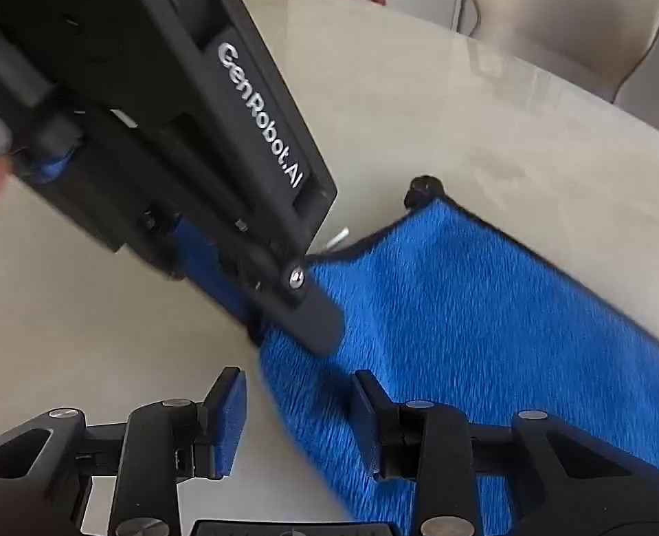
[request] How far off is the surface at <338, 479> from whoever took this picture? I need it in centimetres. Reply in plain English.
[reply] From the lens, the surface at <338, 479> is about 16.6 centimeters away.
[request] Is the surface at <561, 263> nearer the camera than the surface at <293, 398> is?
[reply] No.
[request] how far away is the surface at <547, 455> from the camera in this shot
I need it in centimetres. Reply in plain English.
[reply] In camera coordinates, the surface at <547, 455> has a depth of 7.6 centimeters.
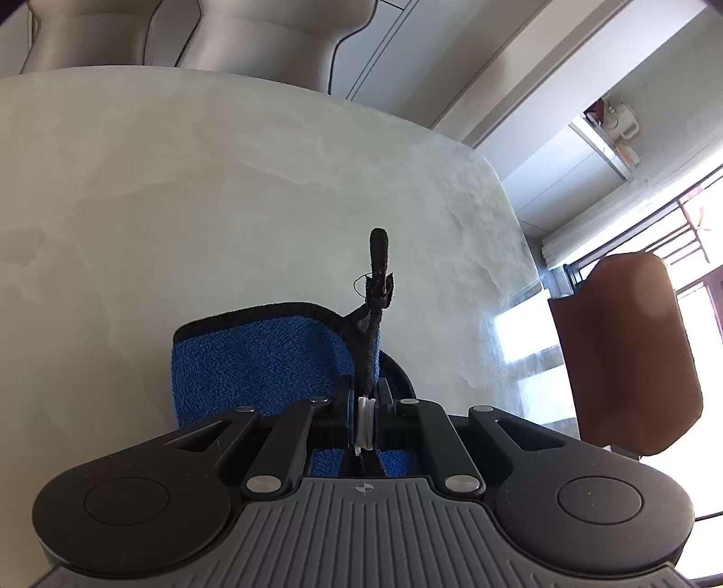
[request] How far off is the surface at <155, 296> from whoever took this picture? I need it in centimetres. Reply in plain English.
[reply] From the lens, the surface at <155, 296> is about 18.3 centimeters away.
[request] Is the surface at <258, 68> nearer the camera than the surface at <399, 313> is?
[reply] No.
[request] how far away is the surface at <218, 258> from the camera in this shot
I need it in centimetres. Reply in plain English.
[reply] In camera coordinates, the surface at <218, 258> has a depth of 21.3 centimeters.
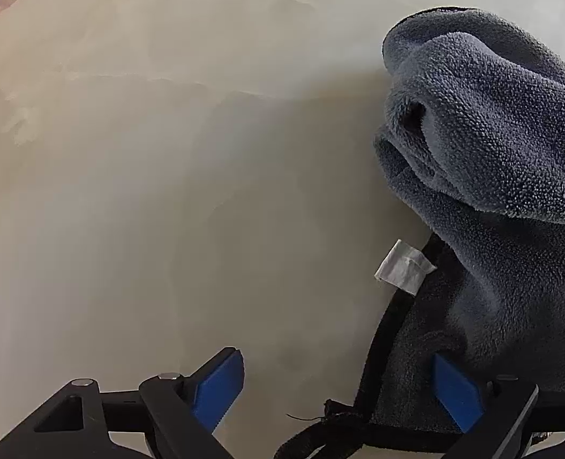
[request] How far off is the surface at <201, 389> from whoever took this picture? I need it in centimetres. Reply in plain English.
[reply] From the lens, the surface at <201, 389> is about 10.6 centimeters away.
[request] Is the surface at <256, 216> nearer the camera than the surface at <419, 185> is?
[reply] No.
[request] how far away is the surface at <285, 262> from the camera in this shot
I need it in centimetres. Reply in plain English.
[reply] In camera coordinates, the surface at <285, 262> has a depth of 18.9 centimeters.
